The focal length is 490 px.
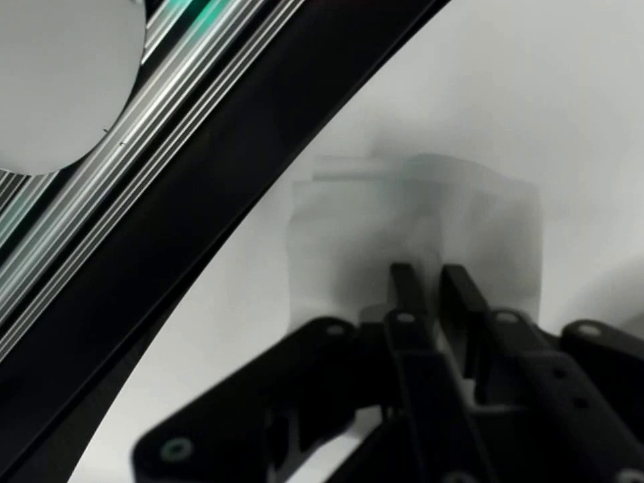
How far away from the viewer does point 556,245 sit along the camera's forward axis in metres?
0.212

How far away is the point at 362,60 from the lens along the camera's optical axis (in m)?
0.243

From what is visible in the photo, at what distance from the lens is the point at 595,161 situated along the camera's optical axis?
20.7cm

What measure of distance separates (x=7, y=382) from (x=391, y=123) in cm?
30.3

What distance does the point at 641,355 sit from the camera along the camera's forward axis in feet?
0.355

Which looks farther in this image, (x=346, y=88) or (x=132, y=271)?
(x=132, y=271)

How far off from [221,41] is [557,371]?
8.98 inches

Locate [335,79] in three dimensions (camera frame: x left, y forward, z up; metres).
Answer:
(-0.007, 0.248, 0.082)

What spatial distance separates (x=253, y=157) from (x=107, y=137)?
0.280ft

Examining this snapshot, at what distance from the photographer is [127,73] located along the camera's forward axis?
256mm

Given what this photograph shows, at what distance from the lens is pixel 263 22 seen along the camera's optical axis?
0.254 m

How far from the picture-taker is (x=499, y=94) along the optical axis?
22.2 centimetres

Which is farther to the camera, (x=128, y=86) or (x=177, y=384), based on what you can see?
(x=177, y=384)

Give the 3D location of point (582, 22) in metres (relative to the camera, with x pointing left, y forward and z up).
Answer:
(-0.112, 0.210, 0.094)

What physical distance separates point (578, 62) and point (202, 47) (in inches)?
7.11

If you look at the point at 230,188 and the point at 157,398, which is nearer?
the point at 230,188

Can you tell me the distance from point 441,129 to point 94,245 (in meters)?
0.214

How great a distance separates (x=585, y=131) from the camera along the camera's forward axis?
208mm

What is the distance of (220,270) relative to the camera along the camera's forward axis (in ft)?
0.900

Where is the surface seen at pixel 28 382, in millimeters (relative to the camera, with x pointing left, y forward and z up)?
(191, 327, -92)

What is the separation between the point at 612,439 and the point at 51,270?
31.9cm

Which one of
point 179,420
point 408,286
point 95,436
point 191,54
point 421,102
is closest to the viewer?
point 179,420

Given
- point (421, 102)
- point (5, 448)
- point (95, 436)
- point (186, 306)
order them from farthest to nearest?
point (5, 448) > point (95, 436) > point (186, 306) > point (421, 102)
